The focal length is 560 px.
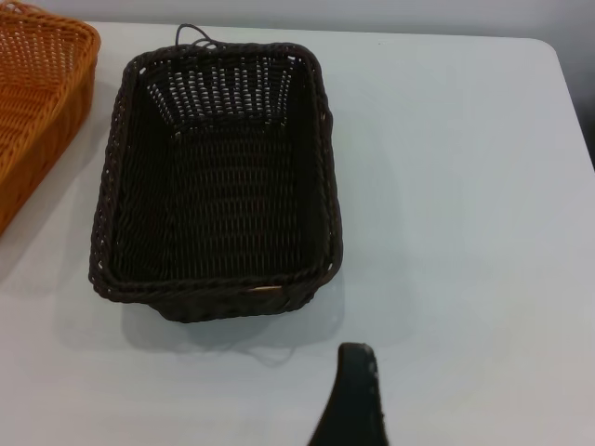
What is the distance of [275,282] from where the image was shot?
0.419 meters

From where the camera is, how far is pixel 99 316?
1.680 feet

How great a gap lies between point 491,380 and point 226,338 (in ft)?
0.750

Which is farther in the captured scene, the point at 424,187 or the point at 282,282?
the point at 424,187

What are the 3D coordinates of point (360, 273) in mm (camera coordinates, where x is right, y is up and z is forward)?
(64, -43, 537)

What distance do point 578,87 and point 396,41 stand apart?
296mm

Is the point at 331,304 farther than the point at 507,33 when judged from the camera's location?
No

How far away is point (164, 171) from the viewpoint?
23.13 inches

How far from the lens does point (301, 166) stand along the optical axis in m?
0.562

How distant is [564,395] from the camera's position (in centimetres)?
47.3

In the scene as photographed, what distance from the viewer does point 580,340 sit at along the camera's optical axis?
0.500 meters

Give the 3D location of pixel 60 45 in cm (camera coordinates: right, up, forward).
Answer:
(-25.7, 20.3, 63.5)

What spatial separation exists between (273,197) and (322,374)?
190mm

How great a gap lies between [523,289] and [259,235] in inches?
9.94

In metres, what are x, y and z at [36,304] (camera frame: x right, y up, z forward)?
(-0.233, -0.069, 0.519)

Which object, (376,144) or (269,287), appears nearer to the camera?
(269,287)

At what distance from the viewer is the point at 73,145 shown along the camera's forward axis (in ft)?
2.056

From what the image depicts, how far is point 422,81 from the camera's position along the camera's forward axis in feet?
2.250

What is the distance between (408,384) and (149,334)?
22.9 cm

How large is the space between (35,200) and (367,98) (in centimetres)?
38.3

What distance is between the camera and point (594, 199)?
58.7 centimetres
